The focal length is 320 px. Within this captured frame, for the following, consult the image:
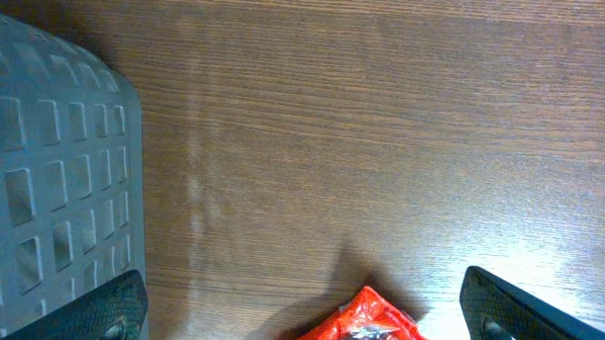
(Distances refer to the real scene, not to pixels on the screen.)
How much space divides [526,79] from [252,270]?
290 millimetres

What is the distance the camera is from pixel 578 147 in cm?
26.1

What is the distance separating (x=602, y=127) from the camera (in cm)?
25.7

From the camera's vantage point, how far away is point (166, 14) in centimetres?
27.4

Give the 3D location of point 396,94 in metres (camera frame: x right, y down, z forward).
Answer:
(0.078, -0.063, 0.268)

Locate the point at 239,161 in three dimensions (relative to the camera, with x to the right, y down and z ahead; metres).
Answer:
(-0.057, -0.007, 0.291)

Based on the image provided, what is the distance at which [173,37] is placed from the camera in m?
0.28

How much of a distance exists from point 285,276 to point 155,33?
0.812ft

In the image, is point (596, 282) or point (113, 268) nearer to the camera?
point (113, 268)

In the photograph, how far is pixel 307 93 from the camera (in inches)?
10.80

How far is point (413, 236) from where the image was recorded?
0.29 metres

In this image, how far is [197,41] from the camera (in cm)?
27.5

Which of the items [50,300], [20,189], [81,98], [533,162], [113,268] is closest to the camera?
[20,189]

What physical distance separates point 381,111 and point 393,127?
0.69 inches

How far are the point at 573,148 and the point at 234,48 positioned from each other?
0.971 feet

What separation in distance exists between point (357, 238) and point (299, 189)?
7.0 centimetres

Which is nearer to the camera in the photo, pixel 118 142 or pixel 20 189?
pixel 20 189

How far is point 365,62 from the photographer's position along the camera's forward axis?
0.871 feet

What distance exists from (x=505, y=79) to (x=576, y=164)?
0.311ft

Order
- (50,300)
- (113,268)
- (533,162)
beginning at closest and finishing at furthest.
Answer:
(50,300)
(113,268)
(533,162)

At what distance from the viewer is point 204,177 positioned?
29.7cm

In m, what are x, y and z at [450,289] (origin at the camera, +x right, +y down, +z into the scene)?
(0.137, 0.111, 0.294)

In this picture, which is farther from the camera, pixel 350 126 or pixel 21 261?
pixel 350 126
